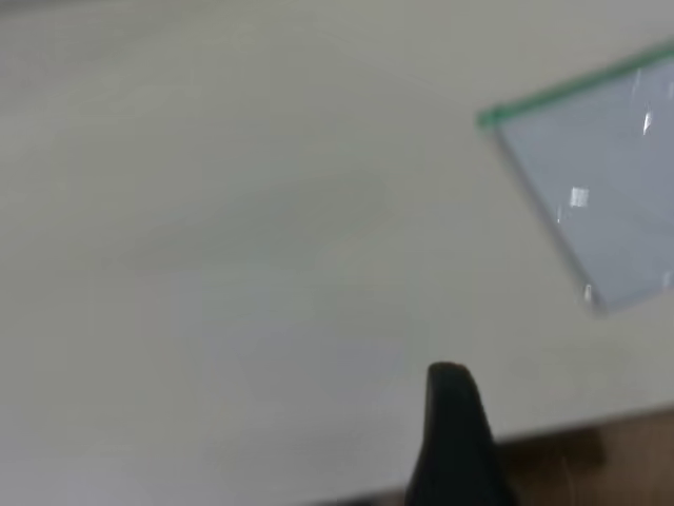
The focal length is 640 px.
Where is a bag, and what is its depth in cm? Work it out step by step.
Location: (611, 201)
Edge pixels: (574, 80), (654, 294)
Size in pixels = √((654 − 574)² + (294 − 80)²) = 228 px
Actual size ≈ 23.7 cm
Distance from the camera = focal length × actual size ÷ size in pixels = 640 × 23.7 ÷ 228 = 66.5 cm
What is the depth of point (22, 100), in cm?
67.8
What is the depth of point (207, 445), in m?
0.549
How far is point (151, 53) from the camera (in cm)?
69.7
